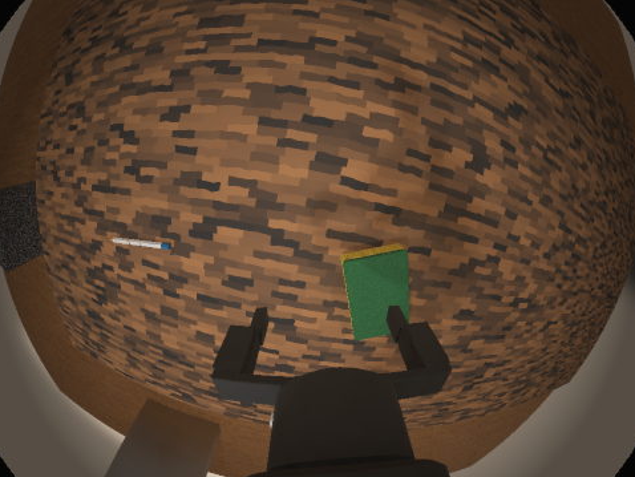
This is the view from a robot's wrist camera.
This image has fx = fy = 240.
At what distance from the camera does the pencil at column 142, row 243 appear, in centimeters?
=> 26.5 cm
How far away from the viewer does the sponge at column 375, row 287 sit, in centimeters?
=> 26.1 cm
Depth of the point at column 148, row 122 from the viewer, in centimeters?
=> 22.6 cm
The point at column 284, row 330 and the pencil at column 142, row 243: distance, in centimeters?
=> 23.6 cm
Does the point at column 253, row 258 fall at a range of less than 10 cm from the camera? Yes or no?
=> No
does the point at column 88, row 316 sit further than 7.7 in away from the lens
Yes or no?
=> Yes
